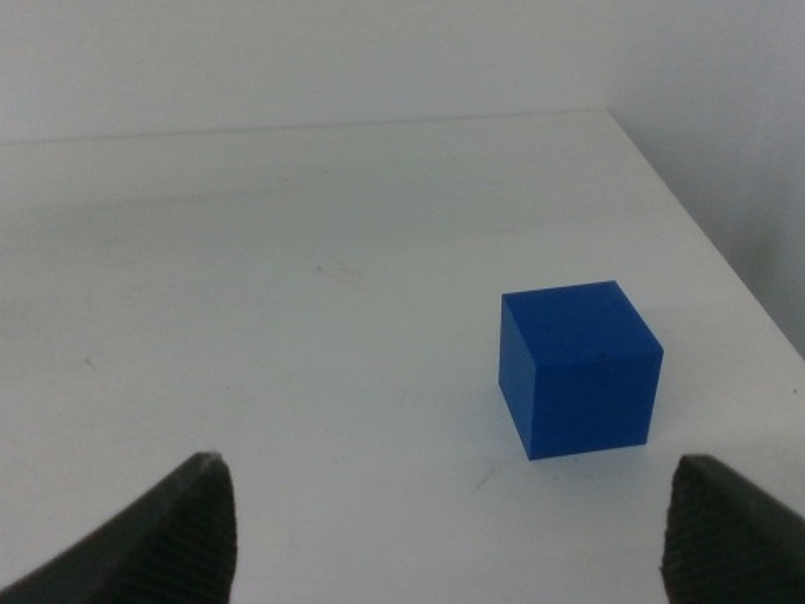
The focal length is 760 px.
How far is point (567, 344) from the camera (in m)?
0.295
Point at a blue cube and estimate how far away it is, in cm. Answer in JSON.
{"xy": [577, 366], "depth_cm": 28.7}
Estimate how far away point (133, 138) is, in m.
0.610
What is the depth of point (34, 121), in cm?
60.5
